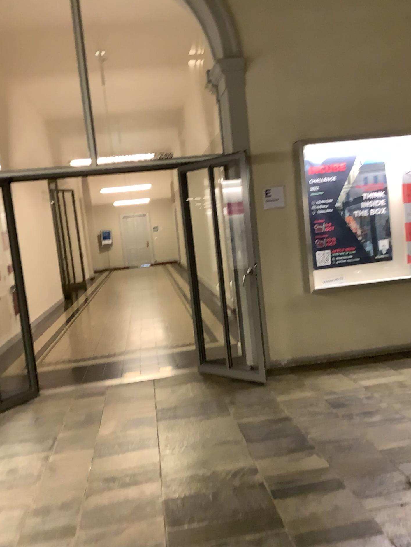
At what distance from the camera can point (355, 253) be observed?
4710 millimetres

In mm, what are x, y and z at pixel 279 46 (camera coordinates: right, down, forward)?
(710, -2198, 4464)

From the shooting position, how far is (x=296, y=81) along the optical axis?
178 inches

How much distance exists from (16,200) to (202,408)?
273cm

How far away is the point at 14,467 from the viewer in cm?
316

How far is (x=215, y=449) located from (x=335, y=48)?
386 cm

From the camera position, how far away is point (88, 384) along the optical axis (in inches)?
184

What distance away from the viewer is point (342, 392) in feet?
12.9

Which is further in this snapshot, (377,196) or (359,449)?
(377,196)

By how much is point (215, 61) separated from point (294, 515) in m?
3.90

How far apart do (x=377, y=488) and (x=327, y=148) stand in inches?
123

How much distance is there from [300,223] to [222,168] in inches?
37.0

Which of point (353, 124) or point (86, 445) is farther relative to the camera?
point (353, 124)

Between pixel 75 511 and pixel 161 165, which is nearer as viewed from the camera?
pixel 75 511

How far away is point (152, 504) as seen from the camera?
259 cm

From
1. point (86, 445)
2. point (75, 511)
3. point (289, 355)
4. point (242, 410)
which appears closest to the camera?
point (75, 511)

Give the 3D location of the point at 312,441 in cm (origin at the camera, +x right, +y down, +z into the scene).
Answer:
(71, 112, 312)

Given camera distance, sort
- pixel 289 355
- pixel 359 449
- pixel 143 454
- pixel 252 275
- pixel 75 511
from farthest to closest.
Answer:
pixel 289 355 → pixel 252 275 → pixel 143 454 → pixel 359 449 → pixel 75 511

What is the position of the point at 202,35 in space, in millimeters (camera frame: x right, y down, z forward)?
(-28, -2341, 4533)

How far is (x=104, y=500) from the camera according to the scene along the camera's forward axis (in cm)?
267

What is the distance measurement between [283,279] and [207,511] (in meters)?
2.60

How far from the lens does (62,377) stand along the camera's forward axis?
4874mm

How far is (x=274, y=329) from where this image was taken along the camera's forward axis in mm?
4706
